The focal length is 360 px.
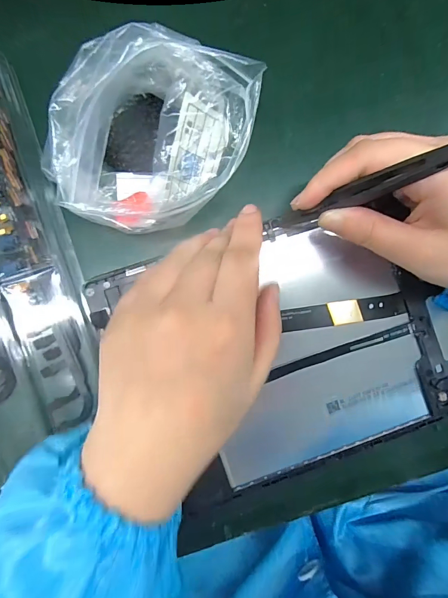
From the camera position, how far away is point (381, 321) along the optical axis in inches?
9.08

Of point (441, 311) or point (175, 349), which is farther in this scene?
point (441, 311)

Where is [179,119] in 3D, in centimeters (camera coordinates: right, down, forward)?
(-2.6, -10.3, 20.7)

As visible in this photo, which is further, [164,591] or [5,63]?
[5,63]

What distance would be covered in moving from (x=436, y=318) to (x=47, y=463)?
9.04 inches

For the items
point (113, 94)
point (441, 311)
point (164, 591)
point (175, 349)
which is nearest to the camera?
point (175, 349)

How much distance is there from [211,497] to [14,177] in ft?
0.772

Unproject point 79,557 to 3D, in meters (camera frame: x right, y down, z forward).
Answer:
(-0.058, 0.104, 0.145)

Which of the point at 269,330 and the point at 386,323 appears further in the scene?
the point at 386,323

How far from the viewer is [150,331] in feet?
0.494

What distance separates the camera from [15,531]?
149 mm

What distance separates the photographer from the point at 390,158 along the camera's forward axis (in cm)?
15.7

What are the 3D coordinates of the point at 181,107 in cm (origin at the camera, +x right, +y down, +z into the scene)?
(-2.4, -10.9, 20.5)

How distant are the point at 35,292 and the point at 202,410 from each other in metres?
0.144

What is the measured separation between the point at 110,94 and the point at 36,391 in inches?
7.14

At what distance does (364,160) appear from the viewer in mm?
163

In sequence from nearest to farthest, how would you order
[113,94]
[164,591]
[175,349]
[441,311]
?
[175,349] < [164,591] < [113,94] < [441,311]

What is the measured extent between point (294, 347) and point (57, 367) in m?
0.152

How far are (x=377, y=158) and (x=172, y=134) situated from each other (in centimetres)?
11.3

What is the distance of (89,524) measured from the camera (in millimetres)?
149

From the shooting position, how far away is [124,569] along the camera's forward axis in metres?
0.149

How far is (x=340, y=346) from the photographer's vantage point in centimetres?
22.2

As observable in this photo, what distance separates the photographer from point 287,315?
8.59 inches
